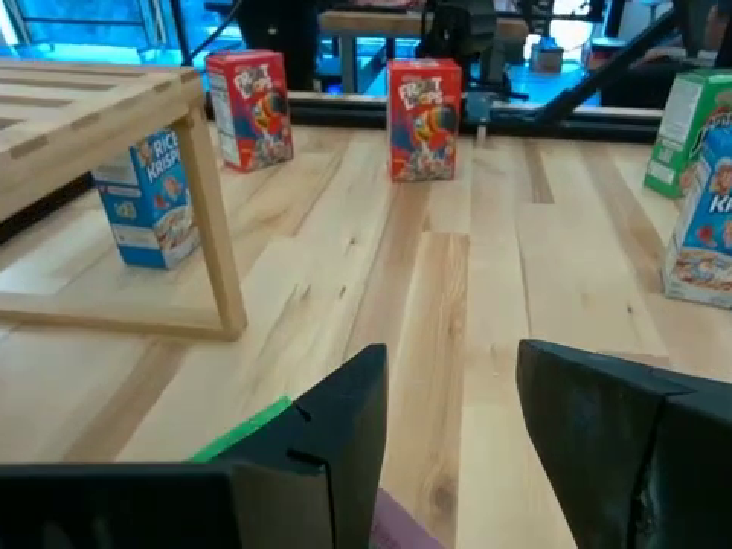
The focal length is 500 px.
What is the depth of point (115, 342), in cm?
33.1
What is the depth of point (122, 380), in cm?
30.3
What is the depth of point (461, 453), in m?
0.261
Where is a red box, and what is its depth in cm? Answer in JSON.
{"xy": [246, 73], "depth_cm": 53.6}
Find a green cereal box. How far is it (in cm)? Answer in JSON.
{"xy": [711, 101], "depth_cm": 49.4}
